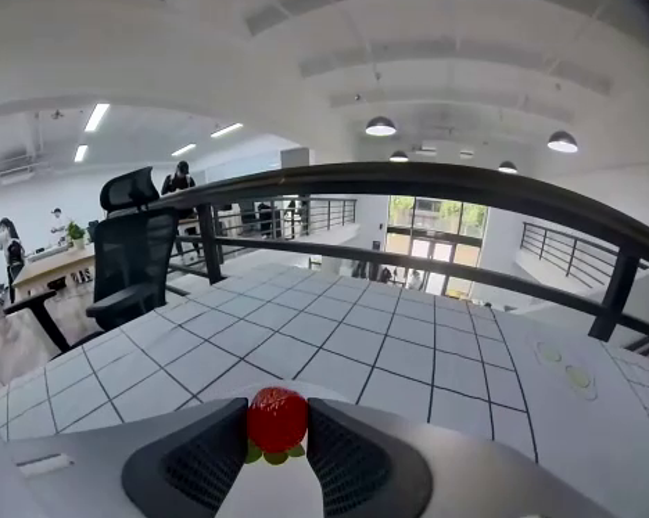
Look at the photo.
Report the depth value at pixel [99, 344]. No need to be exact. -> 0.18 m
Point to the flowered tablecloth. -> This photo doesn't show any flowered tablecloth.
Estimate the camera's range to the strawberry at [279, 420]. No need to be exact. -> 0.08 m
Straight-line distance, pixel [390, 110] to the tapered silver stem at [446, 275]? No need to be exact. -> The camera can't see the tapered silver stem from here.
